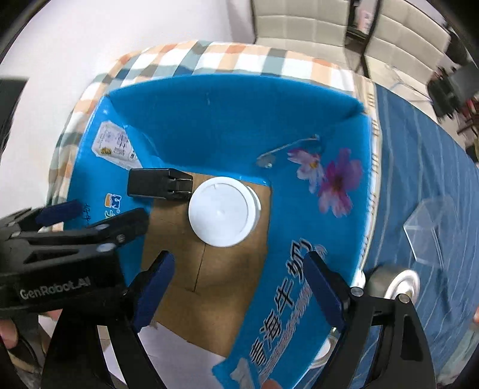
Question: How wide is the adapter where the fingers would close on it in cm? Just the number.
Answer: 2.8

